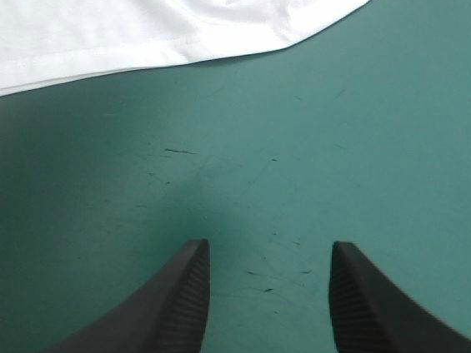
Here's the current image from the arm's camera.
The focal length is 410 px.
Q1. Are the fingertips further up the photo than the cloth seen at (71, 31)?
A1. no

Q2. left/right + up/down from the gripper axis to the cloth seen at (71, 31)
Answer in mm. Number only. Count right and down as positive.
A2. [-145, -55]

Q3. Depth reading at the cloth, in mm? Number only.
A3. 304

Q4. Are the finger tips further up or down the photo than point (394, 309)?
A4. up

